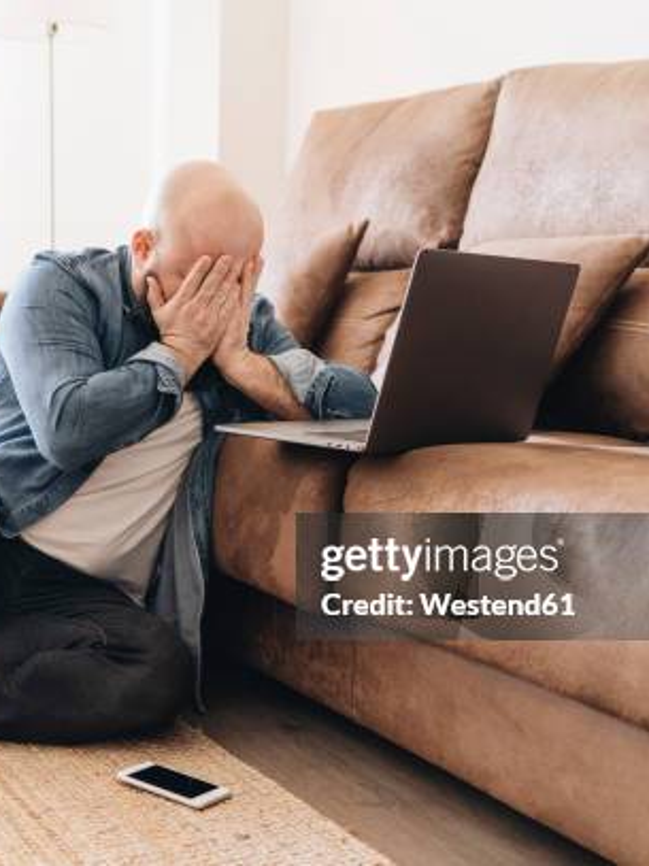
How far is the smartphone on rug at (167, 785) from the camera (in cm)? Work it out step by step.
Endpoints: (126, 768), (222, 802)
Actual span ≈ 12.2 cm
Span in the image = √((222 − 126)² + (802 − 768)²) = 102 px
Focal length ≈ 1230 px
Depth = focal length × actual span ÷ span in the image = 1230 × 12.2 ÷ 102 = 147.1 cm
